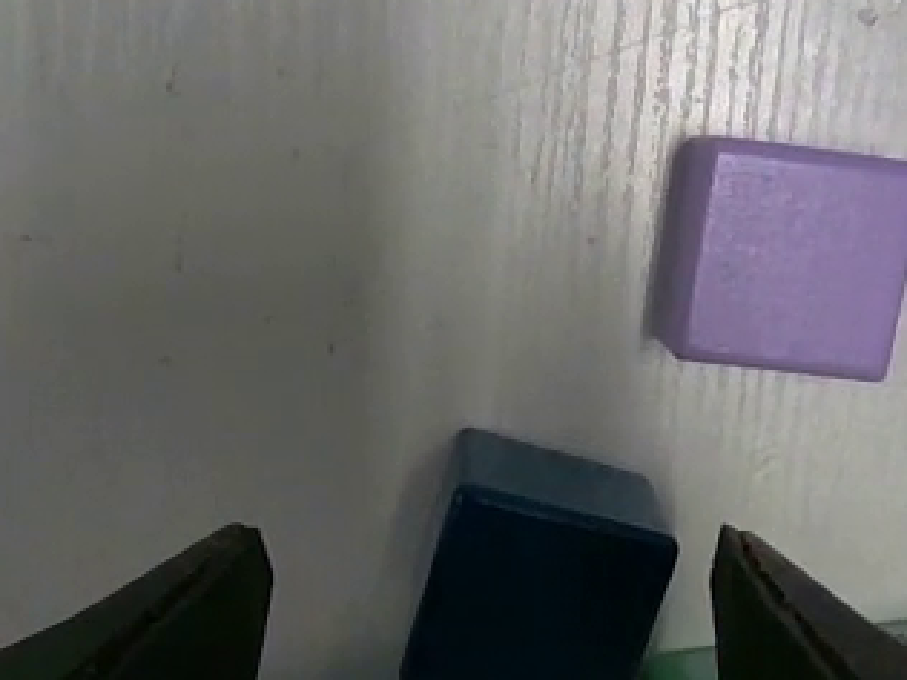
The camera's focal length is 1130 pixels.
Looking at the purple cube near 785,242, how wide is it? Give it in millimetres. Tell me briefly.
The width across the purple cube near 785,242 works out to 32 mm.
